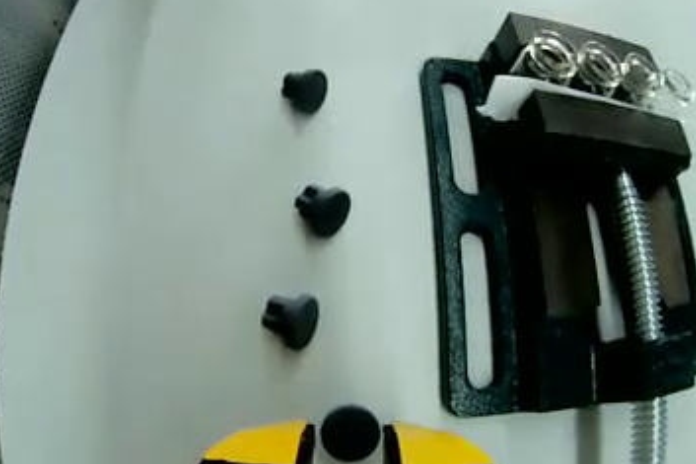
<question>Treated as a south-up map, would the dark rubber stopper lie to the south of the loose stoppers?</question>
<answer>no</answer>
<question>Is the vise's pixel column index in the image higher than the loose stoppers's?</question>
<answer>yes</answer>
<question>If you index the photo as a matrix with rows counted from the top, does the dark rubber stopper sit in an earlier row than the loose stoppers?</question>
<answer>no</answer>
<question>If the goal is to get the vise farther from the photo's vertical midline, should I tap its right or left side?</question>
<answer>left</answer>
